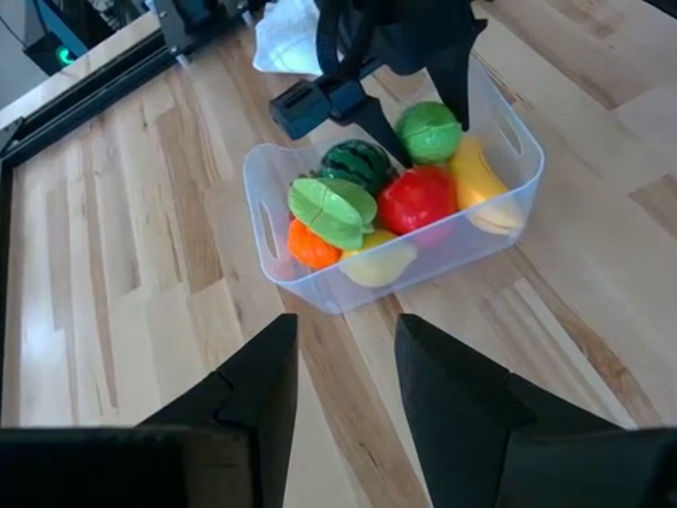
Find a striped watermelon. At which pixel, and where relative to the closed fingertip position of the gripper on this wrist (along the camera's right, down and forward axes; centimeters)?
(356, 160), offset (0.9, -9.2, 24.3)

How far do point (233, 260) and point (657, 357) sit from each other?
332mm

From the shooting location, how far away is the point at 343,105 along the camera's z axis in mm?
298

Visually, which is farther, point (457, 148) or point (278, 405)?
point (457, 148)

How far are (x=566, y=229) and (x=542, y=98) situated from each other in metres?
0.13

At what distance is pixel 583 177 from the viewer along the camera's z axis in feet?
1.16

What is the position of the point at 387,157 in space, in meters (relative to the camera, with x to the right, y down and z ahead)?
(0.037, -0.076, 0.363)

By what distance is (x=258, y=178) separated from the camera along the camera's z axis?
0.36m

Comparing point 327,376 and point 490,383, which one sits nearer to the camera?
point 490,383

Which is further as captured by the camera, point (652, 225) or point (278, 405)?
point (652, 225)

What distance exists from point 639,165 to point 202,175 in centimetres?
40.1

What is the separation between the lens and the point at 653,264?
310mm

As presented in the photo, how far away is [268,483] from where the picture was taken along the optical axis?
69mm

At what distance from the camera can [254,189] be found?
354mm

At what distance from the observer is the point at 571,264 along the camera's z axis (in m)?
0.33

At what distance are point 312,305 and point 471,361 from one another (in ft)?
0.98

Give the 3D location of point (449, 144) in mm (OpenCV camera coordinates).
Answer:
(79, -79, 334)

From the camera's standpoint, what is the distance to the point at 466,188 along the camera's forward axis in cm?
33.5
